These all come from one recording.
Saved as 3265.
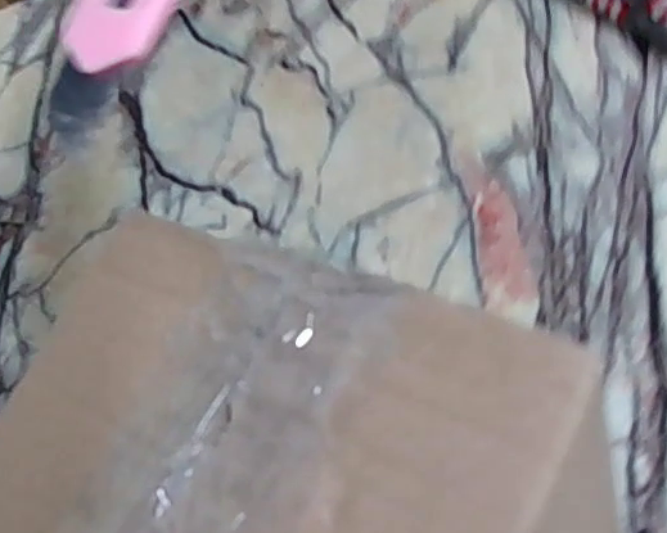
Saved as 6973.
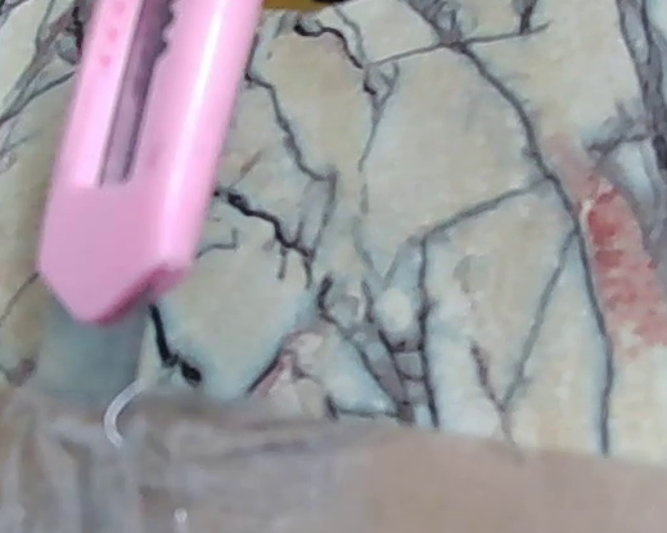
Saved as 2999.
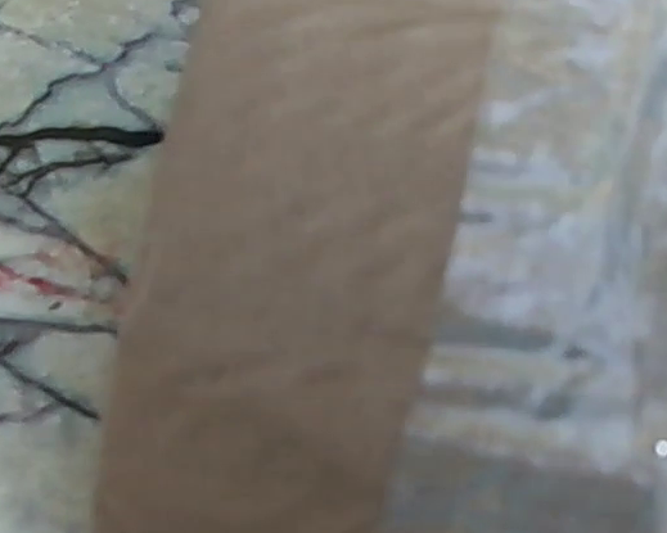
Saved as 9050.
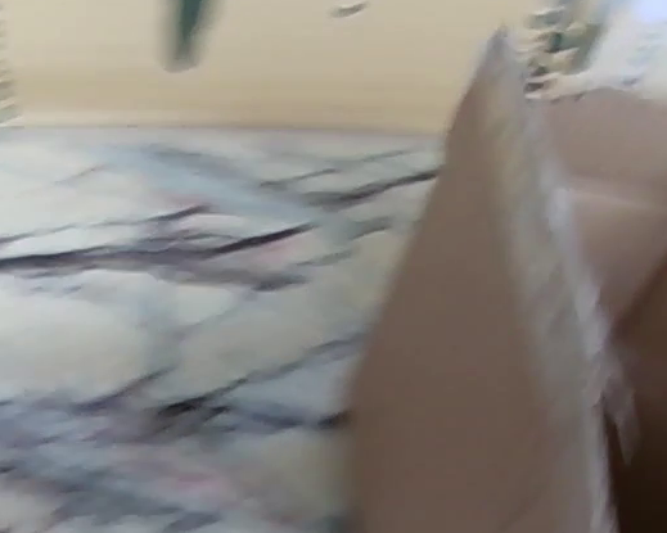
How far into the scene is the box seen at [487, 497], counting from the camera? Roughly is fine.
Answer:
The box seen at [487, 497] lies at roughly 25cm from the camera.
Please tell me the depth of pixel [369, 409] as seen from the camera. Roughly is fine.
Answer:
Measured from the camera, pixel [369, 409] is 41cm away.
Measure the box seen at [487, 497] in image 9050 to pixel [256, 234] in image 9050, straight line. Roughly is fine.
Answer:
The direct distance between the box seen at [487, 497] in image 9050 and pixel [256, 234] in image 9050 works out to 29cm.
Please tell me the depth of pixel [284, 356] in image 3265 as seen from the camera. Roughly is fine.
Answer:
From where the picture was taken, pixel [284, 356] in image 3265 is about 18cm away.
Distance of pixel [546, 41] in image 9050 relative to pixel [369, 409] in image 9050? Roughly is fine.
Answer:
Pixel [369, 409] in image 9050 and pixel [546, 41] in image 9050 are 34cm apart.
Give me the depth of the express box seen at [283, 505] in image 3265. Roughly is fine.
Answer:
Along the camera's viewing axis, the express box seen at [283, 505] in image 3265 is 17cm out.
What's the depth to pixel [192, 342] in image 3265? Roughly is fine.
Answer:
The z-distance from the camera to pixel [192, 342] in image 3265 is 19cm.
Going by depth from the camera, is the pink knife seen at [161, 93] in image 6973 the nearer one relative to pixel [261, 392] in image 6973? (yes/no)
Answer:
yes
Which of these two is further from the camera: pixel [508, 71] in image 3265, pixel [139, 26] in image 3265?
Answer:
In terms of distance to the camera, between pixel [508, 71] in image 3265 and pixel [139, 26] in image 3265 the larger belongs to pixel [508, 71] in image 3265.
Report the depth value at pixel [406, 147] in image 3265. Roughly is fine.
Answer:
Pixel [406, 147] in image 3265 appears at a camera distance of 42cm.
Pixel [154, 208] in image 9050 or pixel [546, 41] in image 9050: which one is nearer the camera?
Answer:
Of pixel [546, 41] in image 9050 and pixel [154, 208] in image 9050, the one nearer the lens is pixel [154, 208] in image 9050.
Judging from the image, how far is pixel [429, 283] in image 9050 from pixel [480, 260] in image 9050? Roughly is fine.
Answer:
The distance separating pixel [429, 283] in image 9050 and pixel [480, 260] in image 9050 is roughly 5cm.
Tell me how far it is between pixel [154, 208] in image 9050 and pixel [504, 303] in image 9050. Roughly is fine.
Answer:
In the real scene, pixel [154, 208] in image 9050 and pixel [504, 303] in image 9050 are separated by 30cm, point to point.
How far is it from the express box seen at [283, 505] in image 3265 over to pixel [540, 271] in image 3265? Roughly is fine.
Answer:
Going straight from the express box seen at [283, 505] in image 3265 to pixel [540, 271] in image 3265 covers 23cm.
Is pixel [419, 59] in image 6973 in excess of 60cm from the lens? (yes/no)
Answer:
no
